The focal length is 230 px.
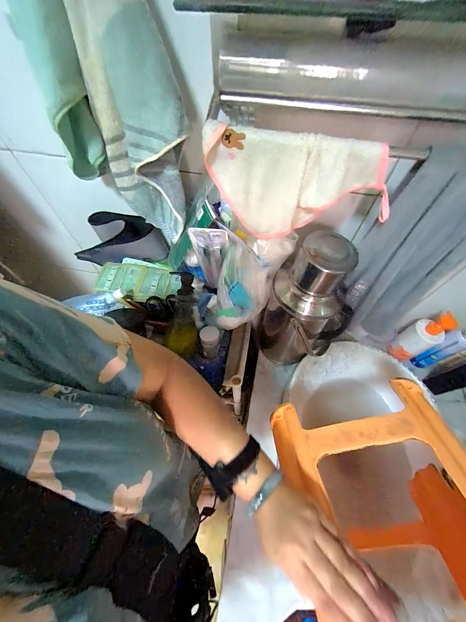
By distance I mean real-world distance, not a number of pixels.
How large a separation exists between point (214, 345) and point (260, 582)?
0.50 metres

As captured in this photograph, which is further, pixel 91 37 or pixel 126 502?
pixel 91 37

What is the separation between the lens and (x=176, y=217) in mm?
437

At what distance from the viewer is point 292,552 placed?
250mm

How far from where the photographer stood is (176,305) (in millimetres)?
542

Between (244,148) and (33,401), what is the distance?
0.34m

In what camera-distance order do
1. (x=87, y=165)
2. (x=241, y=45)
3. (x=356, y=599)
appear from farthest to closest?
(x=87, y=165) → (x=241, y=45) → (x=356, y=599)

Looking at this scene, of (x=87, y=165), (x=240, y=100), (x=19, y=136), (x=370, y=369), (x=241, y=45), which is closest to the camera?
(x=241, y=45)

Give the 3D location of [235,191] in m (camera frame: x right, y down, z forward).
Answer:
(0.004, -0.177, 0.342)

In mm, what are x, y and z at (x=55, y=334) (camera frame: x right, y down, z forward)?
(-154, 20, 201)

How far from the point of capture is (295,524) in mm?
266

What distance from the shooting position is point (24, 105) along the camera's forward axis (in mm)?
424

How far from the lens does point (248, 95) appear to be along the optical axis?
0.31 m

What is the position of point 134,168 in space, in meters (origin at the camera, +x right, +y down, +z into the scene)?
(-0.161, -0.234, 0.380)

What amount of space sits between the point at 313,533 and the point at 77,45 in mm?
645

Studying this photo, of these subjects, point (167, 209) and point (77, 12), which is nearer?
point (77, 12)

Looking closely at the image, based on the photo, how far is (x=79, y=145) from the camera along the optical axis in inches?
15.56

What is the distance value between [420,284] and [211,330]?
43.5 cm

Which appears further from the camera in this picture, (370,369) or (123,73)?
(370,369)

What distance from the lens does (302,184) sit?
324 millimetres

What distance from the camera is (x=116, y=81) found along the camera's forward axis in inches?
12.04

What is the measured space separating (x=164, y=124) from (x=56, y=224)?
0.53 m

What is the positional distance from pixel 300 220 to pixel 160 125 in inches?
9.64
